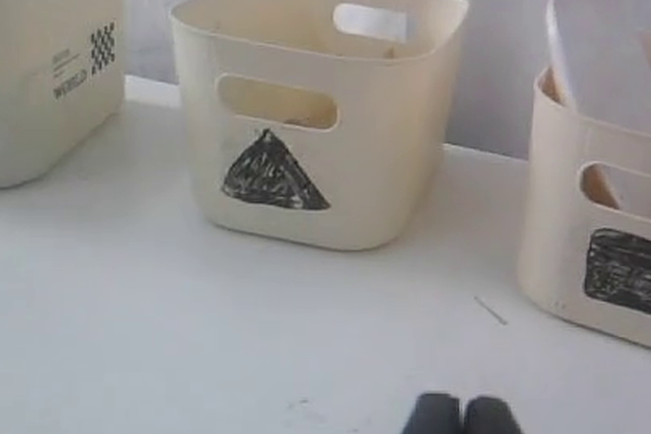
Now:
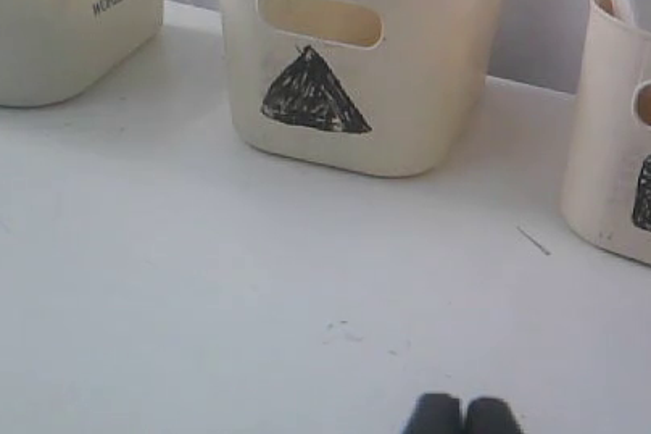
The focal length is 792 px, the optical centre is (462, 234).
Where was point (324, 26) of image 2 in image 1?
[282, 111]
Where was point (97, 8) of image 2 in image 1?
[58, 92]
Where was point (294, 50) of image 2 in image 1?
[253, 133]
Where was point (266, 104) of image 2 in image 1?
[227, 183]
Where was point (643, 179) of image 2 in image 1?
[592, 252]
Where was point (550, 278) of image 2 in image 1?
[506, 349]
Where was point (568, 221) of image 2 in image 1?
[523, 290]
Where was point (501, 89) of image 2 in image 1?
[458, 157]
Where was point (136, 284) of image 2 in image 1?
[96, 371]
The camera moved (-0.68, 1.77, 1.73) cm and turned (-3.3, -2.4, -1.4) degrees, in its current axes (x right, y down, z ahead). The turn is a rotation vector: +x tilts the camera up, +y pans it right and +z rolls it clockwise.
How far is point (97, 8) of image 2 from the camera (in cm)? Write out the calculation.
In image 1: (58, 92)
Lens distortion: small
Corrected for the turn = (58, 92) rotated by (3.3, 2.4, 1.4) degrees = (98, 38)
Parallax in y = 38 − 8 = 30 px
Pixels from centre = 38 − 234 = -196 px
Depth = (focal length × move down − pixels from centre × move ahead) / parallax = (792 × 1.77 − (-196) × 1.73) / 30 = (1401.84 − (-339.08)) / 30 = 1740.92 / 30 = 58.0 cm
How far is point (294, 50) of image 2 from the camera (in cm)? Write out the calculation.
In image 1: (253, 133)
Lens distortion: small
Corrected for the turn = (253, 133) rotated by (3.3, 2.4, 1.4) degrees = (289, 83)
Parallax in y = 83 − 50 = 33 px
Pixels from centre = 83 − 234 = -151 px
Depth = (focal length × move down − pixels from centre × move ahead) / parallax = (792 × 1.77 − (-151) × 1.73) / 33 = (1401.84 − (-261.23)) / 33 = 1663.07 / 33 = 50.4 cm
